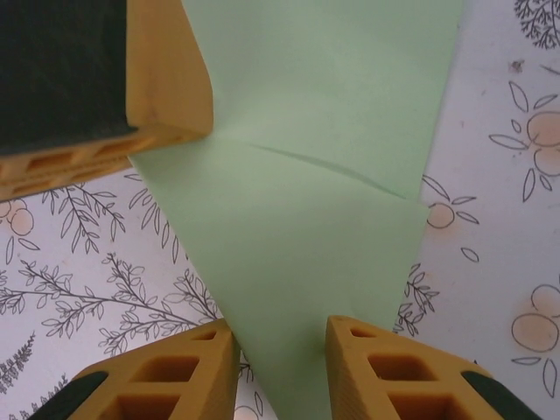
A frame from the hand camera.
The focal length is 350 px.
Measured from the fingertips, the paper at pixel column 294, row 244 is 3 cm away.
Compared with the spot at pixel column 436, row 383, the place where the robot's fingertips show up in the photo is higher.
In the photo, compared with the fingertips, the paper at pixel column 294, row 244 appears higher.
